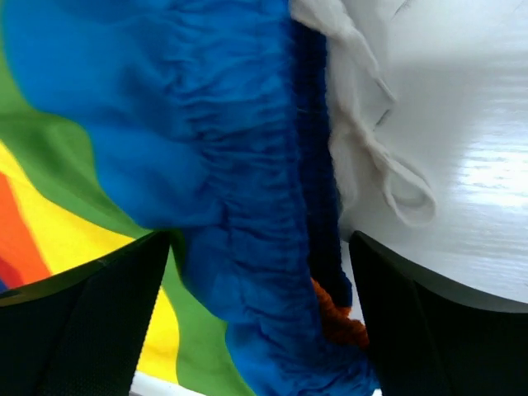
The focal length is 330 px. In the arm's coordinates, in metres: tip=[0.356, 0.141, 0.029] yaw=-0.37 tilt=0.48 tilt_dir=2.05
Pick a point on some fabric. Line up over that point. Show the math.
Fabric: at (147, 110)
Spot straight below the gripper: (258, 237)
Error right in the picture ≈ -0.035 m
Error up in the picture ≈ 0.060 m
Picture right, in the arm's axes = (cos(yaw), sin(yaw)) = (cos(-0.37), sin(-0.37)) = (0.932, -0.362)
Picture up, in the arm's axes = (-sin(yaw), cos(yaw)) = (0.362, 0.932)
Move = error right * picture right + error up * picture up = -0.035 * (0.932, -0.362) + 0.060 * (0.362, 0.932) = (-0.011, 0.069) m
Goal = tip + move = (0.356, 0.141) + (-0.011, 0.069) = (0.345, 0.210) m
Distance to move = sqrt((-0.011)^2 + 0.069^2) = 0.070 m
Lined up to begin with (within 0.02 m)? 0.070 >= 0.02, so no
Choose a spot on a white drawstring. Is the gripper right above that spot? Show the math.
White drawstring: at (327, 16)
Spot straight below the gripper: (258, 237)
Error right in the picture ≈ 0.022 m
Error up in the picture ≈ 0.090 m
Picture right, in the arm's axes = (cos(yaw), sin(yaw)) = (cos(-0.37), sin(-0.37)) = (0.932, -0.362)
Picture up, in the arm's axes = (-sin(yaw), cos(yaw)) = (0.362, 0.932)
Move = error right * picture right + error up * picture up = 0.022 * (0.932, -0.362) + 0.090 * (0.362, 0.932) = (0.053, 0.076) m
Goal = tip + move = (0.356, 0.141) + (0.053, 0.076) = (0.409, 0.217) m
Distance to move = sqrt(0.053^2 + 0.076^2) = 0.093 m
Lined up (within 0.02 m)? 0.093 >= 0.02, so no
